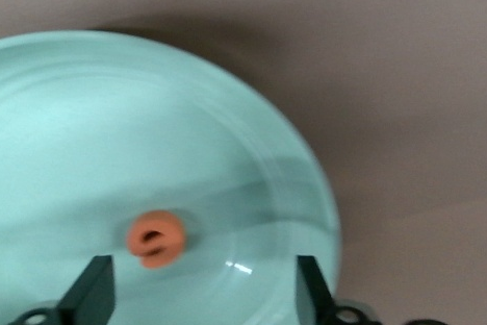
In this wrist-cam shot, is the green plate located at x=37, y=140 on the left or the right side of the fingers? Left
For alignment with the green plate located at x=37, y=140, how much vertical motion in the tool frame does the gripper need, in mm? Up by 54 mm
